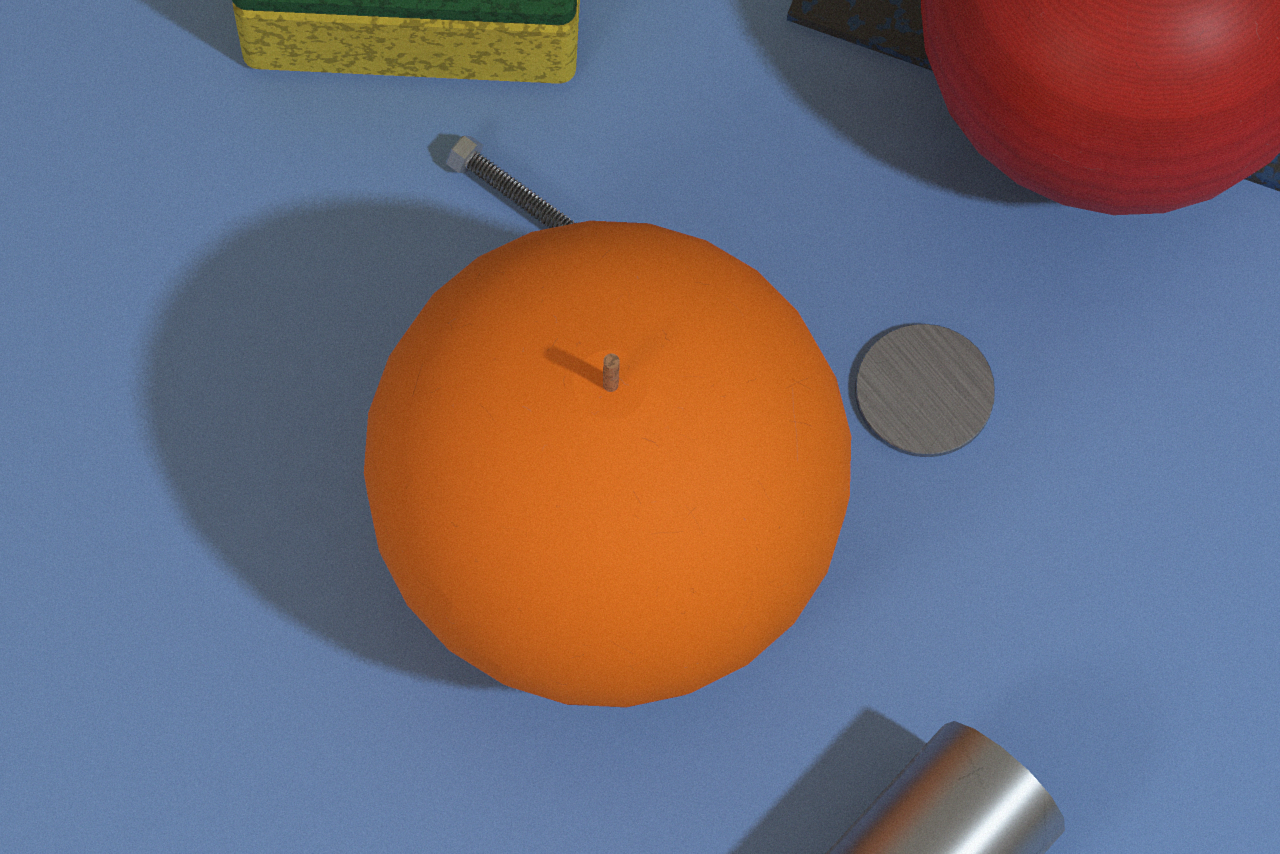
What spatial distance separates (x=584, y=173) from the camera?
2.107 feet

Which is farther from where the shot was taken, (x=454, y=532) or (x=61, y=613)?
(x=61, y=613)

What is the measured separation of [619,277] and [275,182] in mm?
106

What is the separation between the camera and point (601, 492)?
544 mm

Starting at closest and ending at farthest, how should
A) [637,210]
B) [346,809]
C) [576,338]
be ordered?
[576,338]
[346,809]
[637,210]

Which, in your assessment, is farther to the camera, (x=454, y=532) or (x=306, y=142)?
(x=306, y=142)

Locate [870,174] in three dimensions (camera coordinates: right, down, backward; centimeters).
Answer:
(4.2, -4.7, -64.3)

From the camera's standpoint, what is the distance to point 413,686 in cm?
60.8

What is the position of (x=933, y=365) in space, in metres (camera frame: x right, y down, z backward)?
(0.053, -0.011, -0.628)

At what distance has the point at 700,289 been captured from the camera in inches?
22.06

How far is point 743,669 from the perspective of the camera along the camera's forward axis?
61.0 cm

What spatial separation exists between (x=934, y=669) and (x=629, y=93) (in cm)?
12.3

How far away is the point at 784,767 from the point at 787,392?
0.260ft

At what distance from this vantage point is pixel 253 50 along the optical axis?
63.9cm

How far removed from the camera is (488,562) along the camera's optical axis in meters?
0.551

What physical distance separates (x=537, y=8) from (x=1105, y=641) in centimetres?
15.0

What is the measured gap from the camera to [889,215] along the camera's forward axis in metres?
0.641
